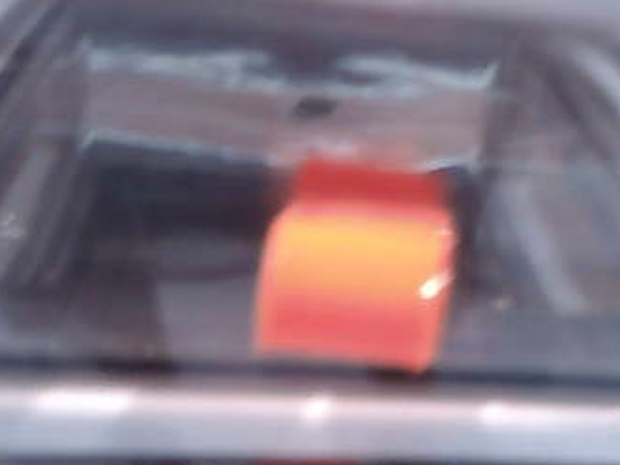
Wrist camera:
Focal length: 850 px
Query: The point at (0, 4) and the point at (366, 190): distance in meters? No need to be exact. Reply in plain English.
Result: 0.04 m or so.
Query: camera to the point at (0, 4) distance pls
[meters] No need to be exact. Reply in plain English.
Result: It's roughly 0.08 m from the lens.
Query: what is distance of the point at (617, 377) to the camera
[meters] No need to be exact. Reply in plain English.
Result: 0.10 m or so.
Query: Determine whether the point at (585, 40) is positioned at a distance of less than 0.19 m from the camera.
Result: yes
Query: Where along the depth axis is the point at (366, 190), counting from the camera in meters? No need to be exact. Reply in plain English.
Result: 0.08 m.
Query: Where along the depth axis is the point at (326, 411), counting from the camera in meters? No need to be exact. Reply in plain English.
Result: Around 0.10 m.
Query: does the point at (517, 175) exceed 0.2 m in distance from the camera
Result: no
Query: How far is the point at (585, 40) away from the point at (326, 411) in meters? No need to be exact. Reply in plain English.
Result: Close to 0.05 m.
